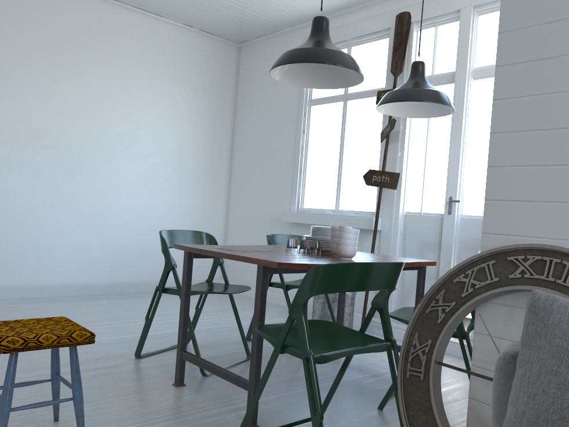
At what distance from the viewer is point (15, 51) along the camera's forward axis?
18.9 ft

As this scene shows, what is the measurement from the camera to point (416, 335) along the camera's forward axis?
7.77ft

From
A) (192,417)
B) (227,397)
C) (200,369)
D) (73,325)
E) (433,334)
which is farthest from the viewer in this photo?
(200,369)

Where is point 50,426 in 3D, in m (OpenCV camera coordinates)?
(-1.21, 1.09, 2.64)

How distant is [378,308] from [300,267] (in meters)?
0.47

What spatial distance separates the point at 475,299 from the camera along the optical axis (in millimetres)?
2188

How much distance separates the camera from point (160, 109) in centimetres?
696

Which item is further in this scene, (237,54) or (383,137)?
(237,54)

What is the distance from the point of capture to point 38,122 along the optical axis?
5951mm

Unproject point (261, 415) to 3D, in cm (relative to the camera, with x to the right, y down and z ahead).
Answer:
(-14, 118, 298)

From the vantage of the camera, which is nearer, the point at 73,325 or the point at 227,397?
the point at 73,325

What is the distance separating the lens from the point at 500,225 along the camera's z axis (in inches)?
87.9

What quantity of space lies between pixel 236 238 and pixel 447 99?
4174mm

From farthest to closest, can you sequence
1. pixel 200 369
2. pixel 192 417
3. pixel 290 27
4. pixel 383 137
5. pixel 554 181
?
pixel 290 27 → pixel 383 137 → pixel 200 369 → pixel 192 417 → pixel 554 181

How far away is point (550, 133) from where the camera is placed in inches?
82.7

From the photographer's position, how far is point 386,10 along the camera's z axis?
5.74m

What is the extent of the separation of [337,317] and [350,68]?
2.13m

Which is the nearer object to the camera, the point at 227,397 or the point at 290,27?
the point at 227,397

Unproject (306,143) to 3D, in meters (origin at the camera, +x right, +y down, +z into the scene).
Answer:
(0.28, -0.89, 6.63)

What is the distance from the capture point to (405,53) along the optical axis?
5.49 meters

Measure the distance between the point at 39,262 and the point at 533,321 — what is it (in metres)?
5.75

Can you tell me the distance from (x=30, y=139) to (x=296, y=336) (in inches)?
184

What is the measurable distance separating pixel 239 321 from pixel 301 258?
1.32 m
